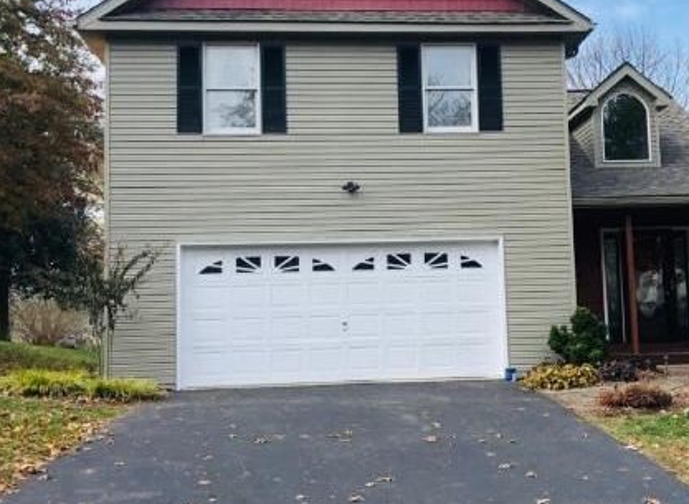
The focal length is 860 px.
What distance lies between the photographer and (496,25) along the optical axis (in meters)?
13.7

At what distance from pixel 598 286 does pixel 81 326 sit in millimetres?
24658

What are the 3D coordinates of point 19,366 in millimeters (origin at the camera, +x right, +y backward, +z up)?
(-5859, -15999, -2053)

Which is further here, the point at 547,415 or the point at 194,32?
the point at 194,32

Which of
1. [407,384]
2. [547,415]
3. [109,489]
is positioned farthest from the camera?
[407,384]

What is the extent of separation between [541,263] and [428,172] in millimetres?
2328

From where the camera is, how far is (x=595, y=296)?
1541cm

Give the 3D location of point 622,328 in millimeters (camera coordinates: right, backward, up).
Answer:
(5063, -15433, -1388)

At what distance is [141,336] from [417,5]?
686 cm

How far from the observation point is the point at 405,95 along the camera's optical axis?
1381cm

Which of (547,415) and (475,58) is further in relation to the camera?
(475,58)

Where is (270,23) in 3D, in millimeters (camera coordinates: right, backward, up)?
(-1155, -13468, 3564)

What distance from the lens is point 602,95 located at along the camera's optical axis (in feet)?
50.4

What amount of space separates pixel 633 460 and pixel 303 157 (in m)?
7.41

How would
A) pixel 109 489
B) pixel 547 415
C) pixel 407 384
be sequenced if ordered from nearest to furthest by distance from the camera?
pixel 109 489
pixel 547 415
pixel 407 384

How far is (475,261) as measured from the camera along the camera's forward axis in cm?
1367

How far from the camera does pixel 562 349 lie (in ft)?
43.3

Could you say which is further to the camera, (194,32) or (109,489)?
(194,32)

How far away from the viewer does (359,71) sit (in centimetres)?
1380

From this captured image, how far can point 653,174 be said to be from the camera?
1502cm

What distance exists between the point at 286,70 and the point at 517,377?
607cm

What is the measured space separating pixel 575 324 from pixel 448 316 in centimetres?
199

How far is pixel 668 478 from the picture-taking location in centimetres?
738
